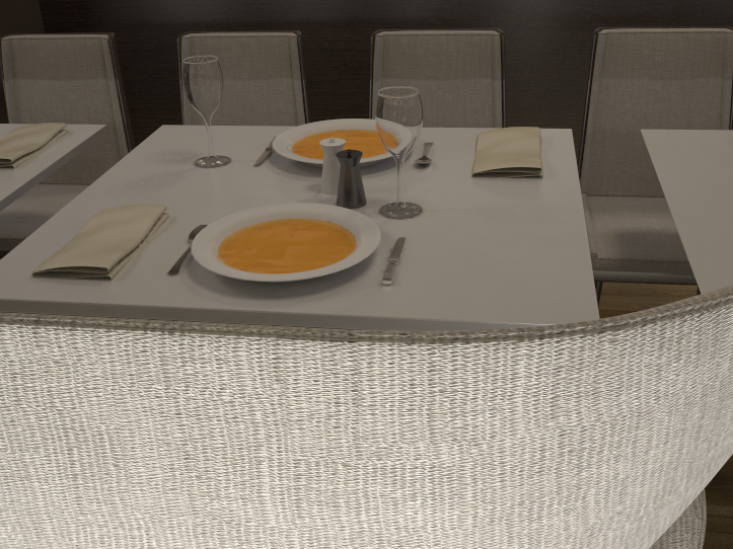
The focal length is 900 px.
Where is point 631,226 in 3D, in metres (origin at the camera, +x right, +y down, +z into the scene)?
(0.67, -0.12, 2.29)

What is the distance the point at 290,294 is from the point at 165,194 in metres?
0.54

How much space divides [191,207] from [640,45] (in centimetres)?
132

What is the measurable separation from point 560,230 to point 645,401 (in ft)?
3.15

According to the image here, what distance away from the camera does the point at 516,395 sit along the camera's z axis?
0.63 metres

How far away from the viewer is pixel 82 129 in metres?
2.26

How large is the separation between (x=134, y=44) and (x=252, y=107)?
135 centimetres

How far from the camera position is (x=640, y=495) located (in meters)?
0.71

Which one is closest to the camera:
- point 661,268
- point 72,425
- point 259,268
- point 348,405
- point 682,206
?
point 348,405

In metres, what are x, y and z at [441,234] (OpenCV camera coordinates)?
(0.13, -0.07, 1.59)

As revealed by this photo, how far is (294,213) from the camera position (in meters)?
1.63

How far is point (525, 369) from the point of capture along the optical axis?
620 mm

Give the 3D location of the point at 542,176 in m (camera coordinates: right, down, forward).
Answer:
(0.36, -0.20, 1.82)

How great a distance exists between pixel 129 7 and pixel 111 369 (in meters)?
3.27

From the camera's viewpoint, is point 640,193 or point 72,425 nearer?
point 72,425

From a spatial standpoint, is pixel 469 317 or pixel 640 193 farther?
pixel 640 193

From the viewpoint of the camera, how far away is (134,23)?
12.0 ft

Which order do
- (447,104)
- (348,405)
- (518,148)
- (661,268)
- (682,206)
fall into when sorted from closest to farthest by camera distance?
(348,405)
(682,206)
(518,148)
(661,268)
(447,104)

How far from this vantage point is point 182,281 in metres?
1.46

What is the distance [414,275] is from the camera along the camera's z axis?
1450 mm

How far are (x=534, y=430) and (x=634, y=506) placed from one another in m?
0.14

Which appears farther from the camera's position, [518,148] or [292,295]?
[518,148]

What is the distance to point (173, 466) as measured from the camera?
2.23 ft
